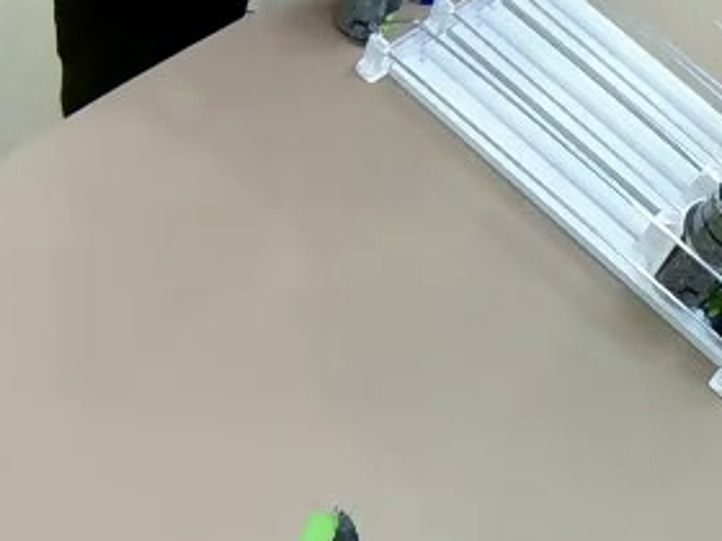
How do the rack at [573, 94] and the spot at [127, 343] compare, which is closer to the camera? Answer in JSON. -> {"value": "spot at [127, 343]"}
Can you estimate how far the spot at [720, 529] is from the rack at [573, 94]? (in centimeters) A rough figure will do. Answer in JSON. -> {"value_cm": 37}
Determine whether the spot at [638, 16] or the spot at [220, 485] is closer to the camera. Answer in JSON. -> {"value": "spot at [220, 485]"}
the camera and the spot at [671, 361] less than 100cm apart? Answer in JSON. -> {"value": true}
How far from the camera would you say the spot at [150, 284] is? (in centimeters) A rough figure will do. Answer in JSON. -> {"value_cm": 60}
